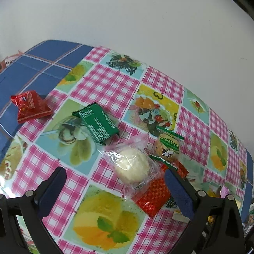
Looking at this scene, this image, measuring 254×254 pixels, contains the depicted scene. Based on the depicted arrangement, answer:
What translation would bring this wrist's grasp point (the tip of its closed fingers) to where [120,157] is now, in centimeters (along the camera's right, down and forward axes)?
(0.4, 0.1, 4.0)

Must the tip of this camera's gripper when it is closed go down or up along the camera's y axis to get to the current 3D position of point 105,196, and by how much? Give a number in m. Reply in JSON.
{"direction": "down", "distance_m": 0.069}

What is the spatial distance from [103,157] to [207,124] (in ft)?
1.046

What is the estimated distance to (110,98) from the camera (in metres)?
0.251

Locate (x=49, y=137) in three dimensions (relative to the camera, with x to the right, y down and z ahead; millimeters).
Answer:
(-140, 17, 183)

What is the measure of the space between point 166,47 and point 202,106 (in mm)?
210

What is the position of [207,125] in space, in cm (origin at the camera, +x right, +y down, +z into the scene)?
(24.5, -0.7, 30.7)

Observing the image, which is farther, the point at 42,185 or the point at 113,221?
the point at 113,221

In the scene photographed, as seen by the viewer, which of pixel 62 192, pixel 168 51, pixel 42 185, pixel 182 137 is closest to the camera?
pixel 42 185

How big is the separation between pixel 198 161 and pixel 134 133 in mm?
177

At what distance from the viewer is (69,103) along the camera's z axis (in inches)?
8.85

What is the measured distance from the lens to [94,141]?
207 mm

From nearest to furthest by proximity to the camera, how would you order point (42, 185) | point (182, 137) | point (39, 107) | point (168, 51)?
1. point (42, 185)
2. point (39, 107)
3. point (182, 137)
4. point (168, 51)

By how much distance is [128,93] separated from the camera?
0.884 ft

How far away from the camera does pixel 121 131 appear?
229 mm

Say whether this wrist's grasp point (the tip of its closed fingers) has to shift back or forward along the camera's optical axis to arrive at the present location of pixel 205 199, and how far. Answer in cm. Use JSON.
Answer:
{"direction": "back", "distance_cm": 6.9}

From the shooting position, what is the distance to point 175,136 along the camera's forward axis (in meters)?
0.229

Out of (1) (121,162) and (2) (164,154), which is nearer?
(1) (121,162)

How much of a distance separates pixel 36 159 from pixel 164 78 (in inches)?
14.55

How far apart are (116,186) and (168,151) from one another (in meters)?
0.110

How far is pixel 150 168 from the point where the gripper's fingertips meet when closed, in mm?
72

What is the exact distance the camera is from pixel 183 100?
310 mm

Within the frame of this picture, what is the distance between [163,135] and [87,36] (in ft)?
1.301

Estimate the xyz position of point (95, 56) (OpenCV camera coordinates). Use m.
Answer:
(-0.083, -0.201, 0.291)

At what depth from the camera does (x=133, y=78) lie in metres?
0.291

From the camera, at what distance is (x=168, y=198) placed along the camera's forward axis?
18.7 cm
